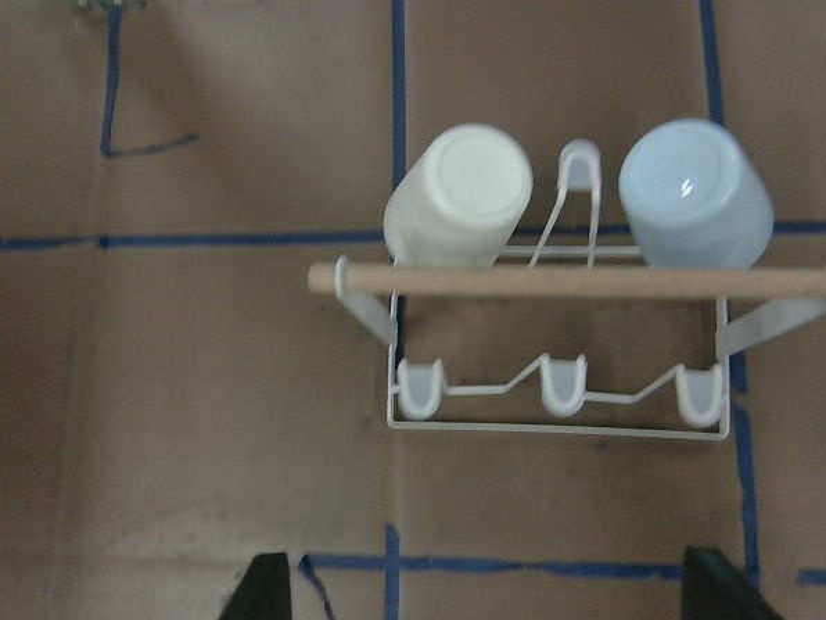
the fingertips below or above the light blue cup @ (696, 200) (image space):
below
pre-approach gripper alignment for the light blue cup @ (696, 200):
right: 11.9 centimeters, then up: 11.0 centimeters
